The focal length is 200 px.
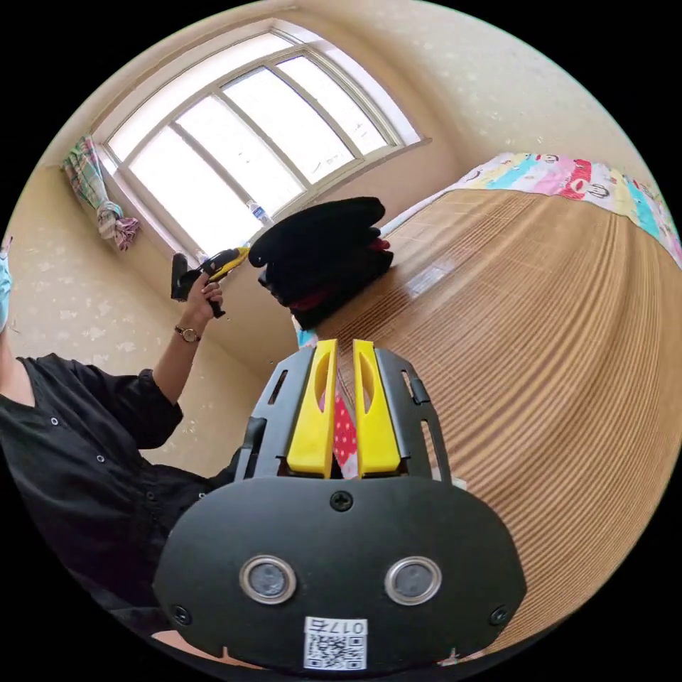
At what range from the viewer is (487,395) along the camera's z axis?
0.190 metres

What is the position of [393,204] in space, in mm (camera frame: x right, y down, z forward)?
(335, -926, 1068)

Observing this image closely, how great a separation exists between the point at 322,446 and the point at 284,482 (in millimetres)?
19

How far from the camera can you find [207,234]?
100.5 centimetres

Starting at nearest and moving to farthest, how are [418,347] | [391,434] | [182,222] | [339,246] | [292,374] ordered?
[391,434], [292,374], [418,347], [339,246], [182,222]

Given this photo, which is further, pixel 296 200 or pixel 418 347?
pixel 296 200

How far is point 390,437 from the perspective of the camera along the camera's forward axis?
67 mm

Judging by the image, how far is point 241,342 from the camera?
1.349 m

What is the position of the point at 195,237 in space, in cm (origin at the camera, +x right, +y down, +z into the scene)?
(-97.3, -73.4, 98.8)

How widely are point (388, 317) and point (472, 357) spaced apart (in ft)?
0.629

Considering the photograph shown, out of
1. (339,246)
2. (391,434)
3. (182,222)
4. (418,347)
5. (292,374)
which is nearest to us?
(391,434)

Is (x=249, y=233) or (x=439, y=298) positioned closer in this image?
(x=439, y=298)

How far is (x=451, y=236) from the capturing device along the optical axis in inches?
17.10

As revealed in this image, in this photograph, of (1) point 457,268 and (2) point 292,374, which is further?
(1) point 457,268

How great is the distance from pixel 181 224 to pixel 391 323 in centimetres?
149.7

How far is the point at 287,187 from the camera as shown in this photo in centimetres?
101.3

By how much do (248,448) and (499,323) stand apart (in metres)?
0.315

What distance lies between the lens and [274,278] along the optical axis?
41.3 centimetres

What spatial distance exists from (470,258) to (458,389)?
0.299 metres

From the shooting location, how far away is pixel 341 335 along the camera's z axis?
45.0cm

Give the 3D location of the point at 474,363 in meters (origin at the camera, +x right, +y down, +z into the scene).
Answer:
(0.172, 0.019, 0.224)

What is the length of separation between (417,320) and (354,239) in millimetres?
237

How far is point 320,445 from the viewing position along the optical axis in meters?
0.064
